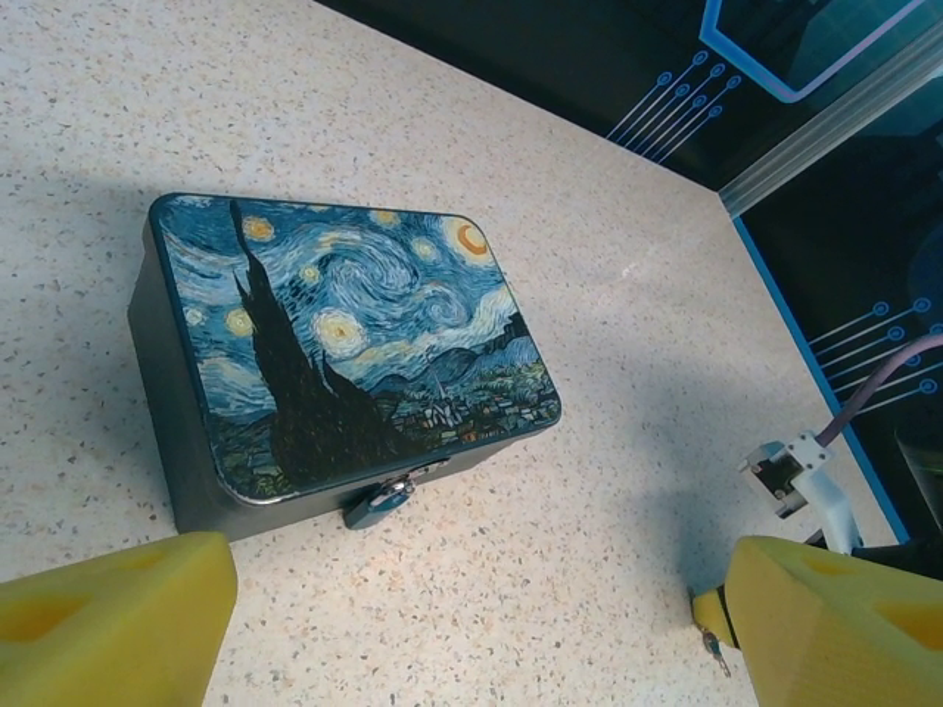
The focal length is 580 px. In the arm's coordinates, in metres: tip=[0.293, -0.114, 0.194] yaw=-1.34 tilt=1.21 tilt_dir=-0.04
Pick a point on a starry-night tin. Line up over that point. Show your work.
Starry-night tin: pixel (332, 352)
Going straight down, the gripper lands at: (196, 681)
Error right in the picture ~ 0.002 m
Error up in the picture ~ 0.109 m
Picture right, in the arm's axes = (cos(yaw), sin(yaw)) = (cos(-1.34), sin(-1.34)) = (0.229, -0.973)
Picture up, in the arm's axes = (-sin(yaw), cos(yaw)) = (0.973, 0.229)
Move = error right * picture right + error up * picture up = 0.002 * (0.229, -0.973) + 0.109 * (0.973, 0.229) = (0.107, 0.023) m
Goal = tip + move = (0.293, -0.114) + (0.107, 0.023) = (0.400, -0.091) m
Distance to move = sqrt(0.107**2 + 0.023**2) = 0.109 m
Lined up before the move (within 0.02 m)? 0.109 >= 0.02, so no
